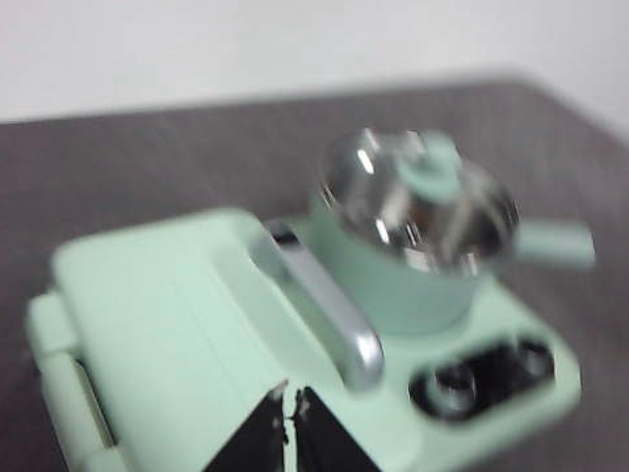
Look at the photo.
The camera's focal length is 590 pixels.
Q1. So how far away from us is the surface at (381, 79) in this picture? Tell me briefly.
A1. About 38.0 inches from the camera.

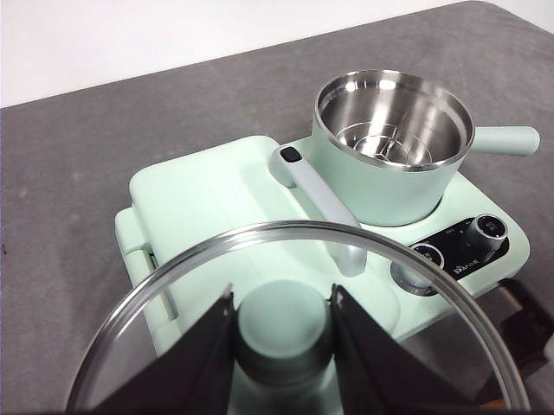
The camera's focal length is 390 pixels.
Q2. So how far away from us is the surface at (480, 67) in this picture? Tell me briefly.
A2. About 29.0 inches from the camera.

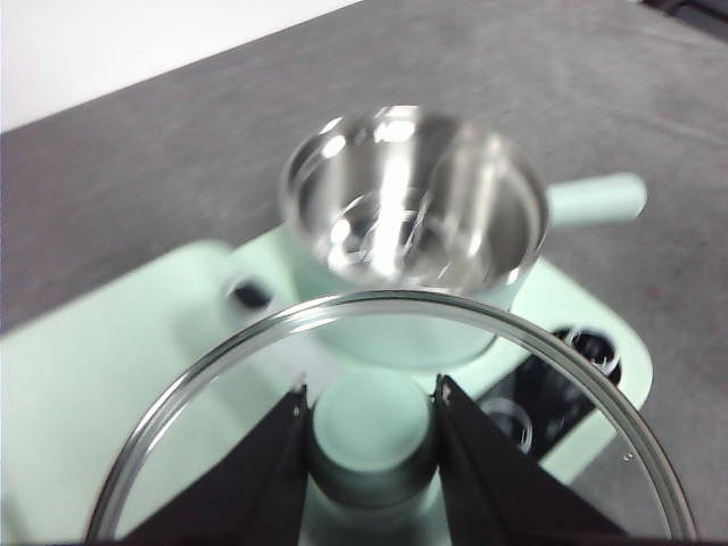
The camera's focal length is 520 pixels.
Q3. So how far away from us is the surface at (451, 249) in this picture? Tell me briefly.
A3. About 14.4 inches from the camera.

